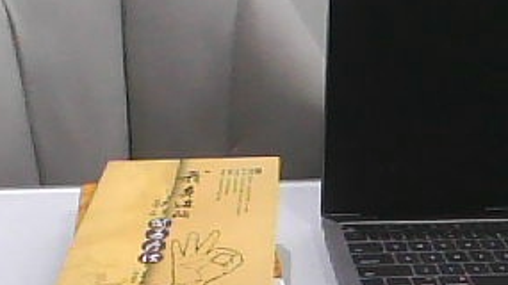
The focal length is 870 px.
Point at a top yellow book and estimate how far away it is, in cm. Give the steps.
Position in the image: (170, 253)
Edge pixels: (73, 240), (273, 245)
Span in the image = √((273 − 73)² + (245 − 240)²) = 200 px
Real span ≈ 14.3 cm
Distance from the camera = focal length × real span / span in the image = 870 × 14.3 / 200 = 62.2 cm
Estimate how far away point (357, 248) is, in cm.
71.1
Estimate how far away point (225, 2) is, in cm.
104.9
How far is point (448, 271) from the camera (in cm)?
67.3
